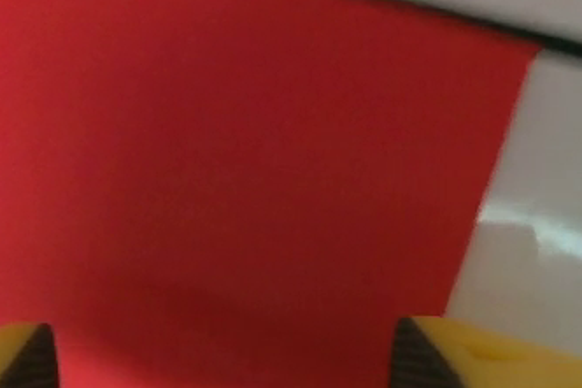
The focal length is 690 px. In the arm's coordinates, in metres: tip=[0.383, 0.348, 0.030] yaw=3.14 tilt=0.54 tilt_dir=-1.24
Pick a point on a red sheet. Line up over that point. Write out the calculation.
Red sheet: at (198, 162)
Spot straight below the gripper: (243, 321)
Offset right in the picture ~ -0.006 m
Offset up in the picture ~ 0.026 m
Picture right, in the arm's axes = (cos(yaw), sin(yaw)) = (cos(3.14), sin(3.14)) = (-1.000, 0.002)
Picture up, in the arm's axes = (-sin(yaw), cos(yaw)) = (-0.002, -1.000)
Move = offset right * picture right + offset up * picture up = -0.006 * (-1.000, 0.002) + 0.026 * (-0.002, -1.000) = (0.006, -0.026) m
New position = tip + move = (0.383, 0.348) + (0.006, -0.026) = (0.389, 0.322) m
Length of the move = sqrt(0.006**2 + (-0.026)**2) = 0.027 m
Lined up before the move (within 0.02 m)? 0.027 >= 0.02, so no
